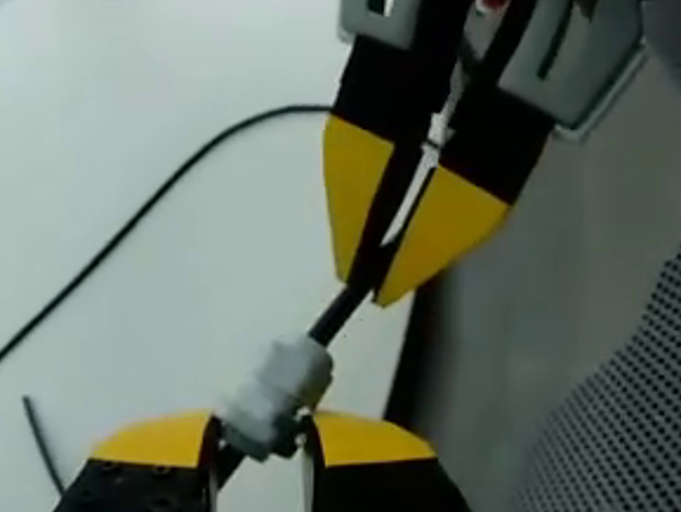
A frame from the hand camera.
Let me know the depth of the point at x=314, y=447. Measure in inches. 4.0 inches.
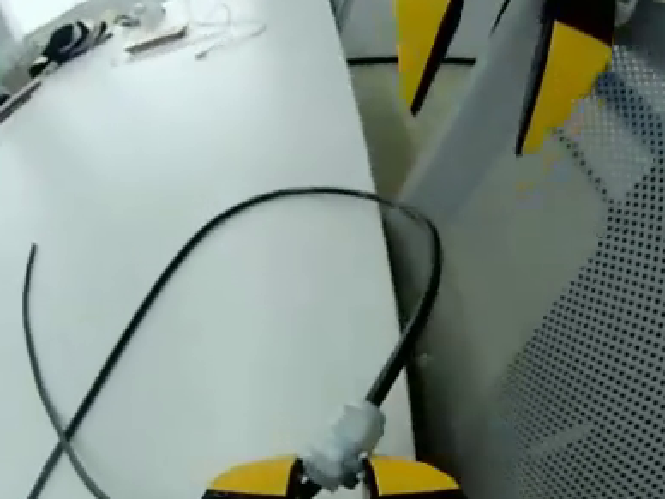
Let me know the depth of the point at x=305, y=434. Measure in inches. 7.9 inches.
